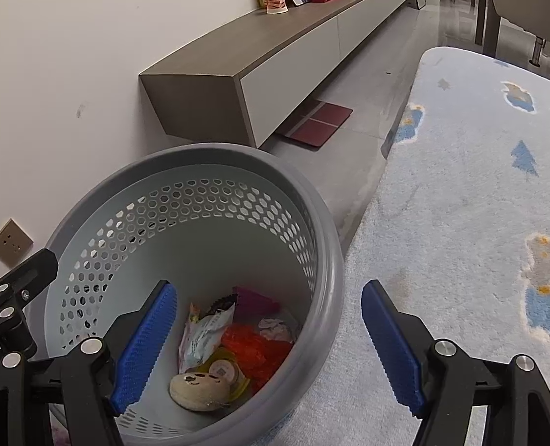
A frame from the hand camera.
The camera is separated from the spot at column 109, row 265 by 29.5 centimetres.
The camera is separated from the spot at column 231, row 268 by 38.5 centimetres.
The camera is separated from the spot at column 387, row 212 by 21.3 centimetres.
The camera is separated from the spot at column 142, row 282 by 33.3 centimetres.
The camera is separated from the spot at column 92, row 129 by 59.7 centimetres.
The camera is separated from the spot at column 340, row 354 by 15.8 centimetres.
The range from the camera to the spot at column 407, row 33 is 161.3 centimetres.
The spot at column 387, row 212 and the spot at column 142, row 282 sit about 28.3 centimetres from each other.
